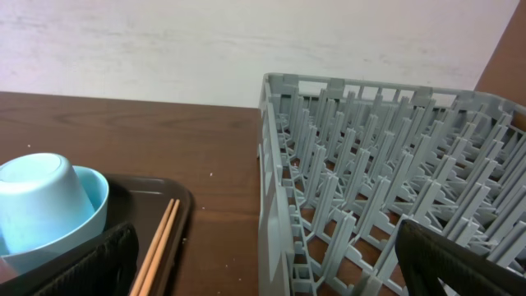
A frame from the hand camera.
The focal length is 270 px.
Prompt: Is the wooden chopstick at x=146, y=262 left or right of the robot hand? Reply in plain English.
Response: My answer: left.

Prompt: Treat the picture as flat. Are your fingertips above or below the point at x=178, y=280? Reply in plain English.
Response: In the picture, the fingertips are above the point at x=178, y=280.

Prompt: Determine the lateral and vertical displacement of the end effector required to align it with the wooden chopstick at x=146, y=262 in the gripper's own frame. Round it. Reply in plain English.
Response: Shift 11 centimeters left and 13 centimeters down.

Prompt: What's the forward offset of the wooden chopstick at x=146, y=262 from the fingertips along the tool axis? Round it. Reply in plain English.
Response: I'd say 11 centimeters.

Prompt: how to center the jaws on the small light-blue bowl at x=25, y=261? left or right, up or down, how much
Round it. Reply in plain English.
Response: Slide 19 centimeters left and 10 centimeters down.

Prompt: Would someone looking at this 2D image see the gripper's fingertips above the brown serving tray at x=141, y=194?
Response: No.

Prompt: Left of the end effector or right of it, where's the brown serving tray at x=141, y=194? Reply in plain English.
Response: Going by the photo, left.

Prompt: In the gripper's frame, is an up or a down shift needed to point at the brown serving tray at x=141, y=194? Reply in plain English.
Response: The gripper should go down.

